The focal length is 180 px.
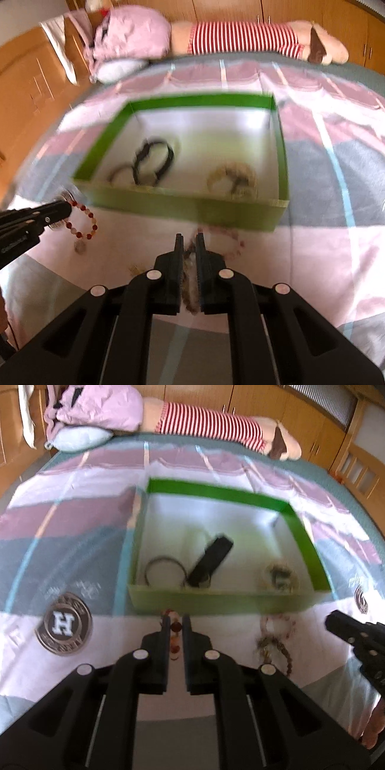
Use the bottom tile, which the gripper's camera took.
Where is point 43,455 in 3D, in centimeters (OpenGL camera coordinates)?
(-54.2, 45.7, -38.8)

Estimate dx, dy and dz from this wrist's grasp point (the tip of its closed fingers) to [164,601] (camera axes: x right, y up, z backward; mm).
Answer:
(-17, 7, -57)

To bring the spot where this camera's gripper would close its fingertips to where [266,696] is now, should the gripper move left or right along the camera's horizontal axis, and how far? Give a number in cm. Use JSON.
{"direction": "right", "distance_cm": 4.2}

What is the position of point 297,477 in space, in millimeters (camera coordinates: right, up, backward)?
(479, 432, -619)

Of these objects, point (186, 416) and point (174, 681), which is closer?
point (174, 681)

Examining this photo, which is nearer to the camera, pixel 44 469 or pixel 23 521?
pixel 23 521

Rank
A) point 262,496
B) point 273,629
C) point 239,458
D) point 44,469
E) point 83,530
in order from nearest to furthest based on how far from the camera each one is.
point 273,629
point 83,530
point 262,496
point 44,469
point 239,458

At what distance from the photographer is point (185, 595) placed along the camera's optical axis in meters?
0.177

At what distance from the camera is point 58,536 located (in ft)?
0.832

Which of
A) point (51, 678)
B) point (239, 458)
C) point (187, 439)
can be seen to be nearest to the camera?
point (51, 678)

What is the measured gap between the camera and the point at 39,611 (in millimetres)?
183

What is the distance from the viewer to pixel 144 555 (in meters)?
0.259

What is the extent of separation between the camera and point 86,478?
0.355 metres

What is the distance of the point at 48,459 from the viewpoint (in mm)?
418

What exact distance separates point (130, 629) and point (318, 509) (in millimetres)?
679

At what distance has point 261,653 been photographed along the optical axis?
221mm

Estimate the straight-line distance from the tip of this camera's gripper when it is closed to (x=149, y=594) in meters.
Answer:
0.053

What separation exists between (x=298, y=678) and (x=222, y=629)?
5.77 inches

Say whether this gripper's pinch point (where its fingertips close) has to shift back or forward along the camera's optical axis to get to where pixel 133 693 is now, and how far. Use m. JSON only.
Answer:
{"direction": "back", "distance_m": 0.077}

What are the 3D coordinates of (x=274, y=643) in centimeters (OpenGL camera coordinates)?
(11.9, -9.4, -23.2)

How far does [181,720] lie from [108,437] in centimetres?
83.8

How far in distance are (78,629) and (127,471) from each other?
398mm

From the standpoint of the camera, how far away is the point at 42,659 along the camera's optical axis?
0.153 m

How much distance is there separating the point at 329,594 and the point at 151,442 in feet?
2.338

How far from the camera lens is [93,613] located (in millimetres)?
206

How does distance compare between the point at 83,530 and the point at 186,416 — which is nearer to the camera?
the point at 83,530

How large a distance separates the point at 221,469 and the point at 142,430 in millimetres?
449
